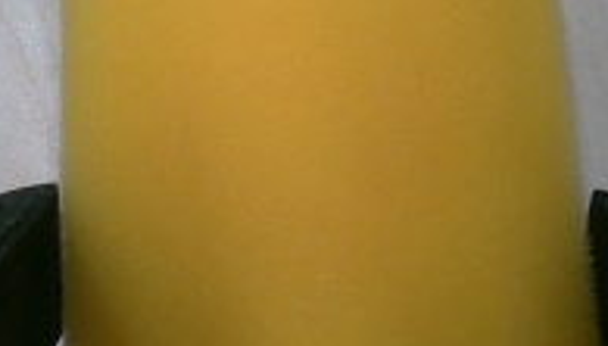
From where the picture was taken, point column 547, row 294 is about 8 cm away.
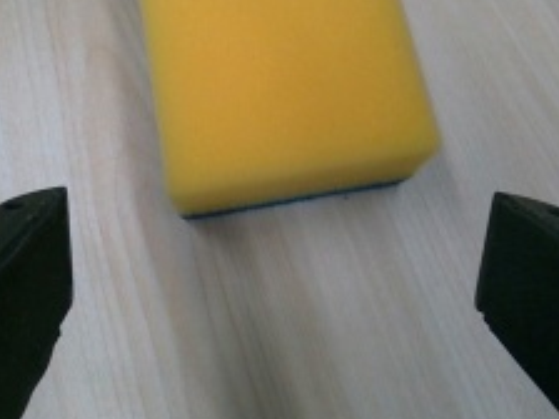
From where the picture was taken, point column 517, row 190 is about 17 cm away.
